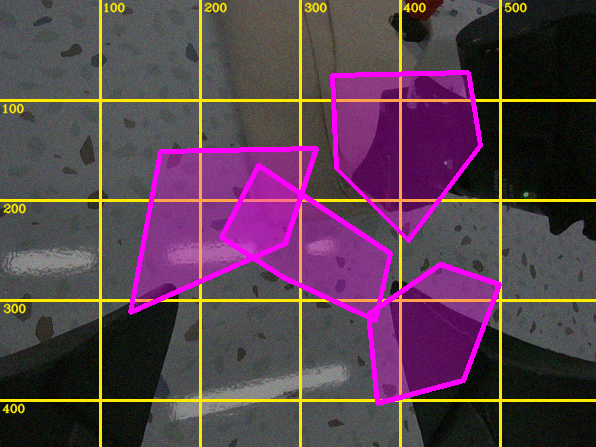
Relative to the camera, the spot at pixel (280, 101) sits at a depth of 0.370 metres.
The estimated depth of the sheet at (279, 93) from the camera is 0.371 metres.
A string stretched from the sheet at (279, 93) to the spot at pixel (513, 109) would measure 0.239 metres.
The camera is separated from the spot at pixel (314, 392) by 0.363 metres.
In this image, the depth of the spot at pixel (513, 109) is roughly 0.188 metres.
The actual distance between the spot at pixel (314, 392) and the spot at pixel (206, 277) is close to 0.158 metres.
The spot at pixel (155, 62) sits 0.359 metres from the camera.
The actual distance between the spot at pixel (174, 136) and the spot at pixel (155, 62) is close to 0.079 metres.
